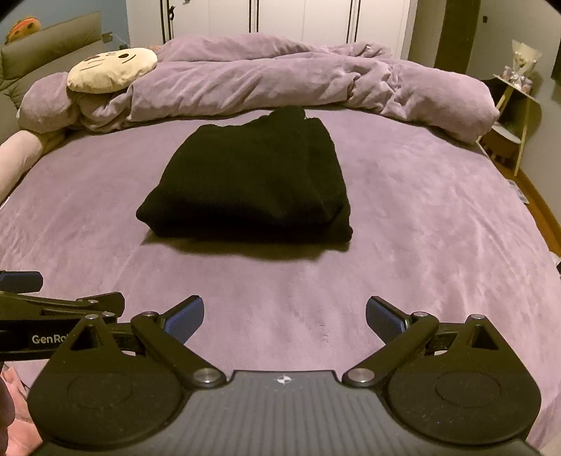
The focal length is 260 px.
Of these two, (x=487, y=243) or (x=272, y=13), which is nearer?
(x=487, y=243)

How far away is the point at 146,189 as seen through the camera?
0.433 metres

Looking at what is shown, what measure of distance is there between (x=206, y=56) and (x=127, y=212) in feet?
2.417

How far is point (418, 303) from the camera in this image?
288 mm

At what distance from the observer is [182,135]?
578 mm

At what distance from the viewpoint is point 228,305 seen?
287 millimetres

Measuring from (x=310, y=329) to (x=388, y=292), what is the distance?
10.9cm

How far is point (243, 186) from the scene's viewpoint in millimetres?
322

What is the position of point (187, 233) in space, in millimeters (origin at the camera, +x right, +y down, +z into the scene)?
(-135, -8, 352)

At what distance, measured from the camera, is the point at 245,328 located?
26.9 centimetres

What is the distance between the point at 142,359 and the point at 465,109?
0.791m

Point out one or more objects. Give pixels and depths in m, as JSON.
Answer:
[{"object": "purple plush bed sheet", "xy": [420, 217], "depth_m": 0.393}, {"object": "black knitted garment", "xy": [250, 182], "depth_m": 0.329}, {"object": "crumpled purple duvet", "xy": [280, 80], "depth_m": 0.614}]

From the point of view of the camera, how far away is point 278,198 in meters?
0.314

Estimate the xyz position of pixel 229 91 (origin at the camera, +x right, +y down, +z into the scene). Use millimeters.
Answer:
(-146, -399, 621)

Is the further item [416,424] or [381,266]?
[381,266]

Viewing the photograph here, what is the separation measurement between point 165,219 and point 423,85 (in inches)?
27.85

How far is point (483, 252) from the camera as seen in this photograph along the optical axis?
0.342 m

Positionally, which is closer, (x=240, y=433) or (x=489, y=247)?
(x=240, y=433)
